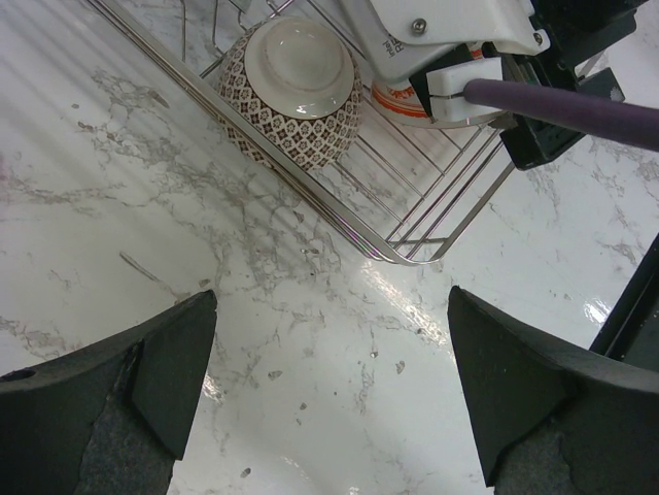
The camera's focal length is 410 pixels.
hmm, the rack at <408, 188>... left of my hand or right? Right, I think.
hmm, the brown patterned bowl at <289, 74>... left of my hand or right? Left, I think.
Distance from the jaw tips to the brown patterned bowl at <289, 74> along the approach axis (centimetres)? Looks like 17.0 cm.
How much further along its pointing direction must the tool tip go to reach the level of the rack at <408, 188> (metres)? About 0.191 m, forward only.
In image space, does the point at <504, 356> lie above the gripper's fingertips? No.
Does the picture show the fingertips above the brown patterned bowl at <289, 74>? No.
